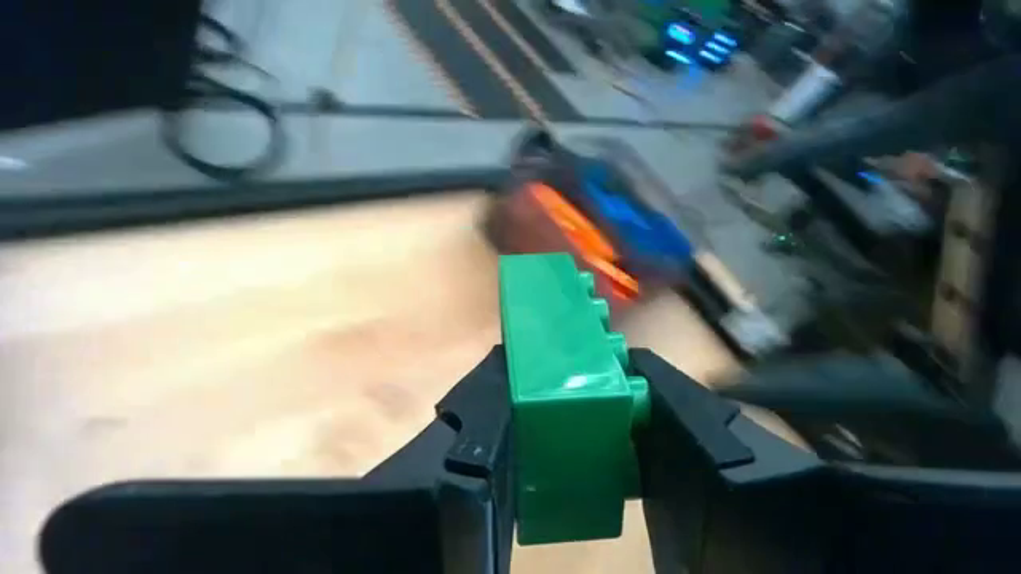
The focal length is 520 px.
the green block physical width - 2.0 centimeters.
the green block camera depth - 8.2 centimeters.
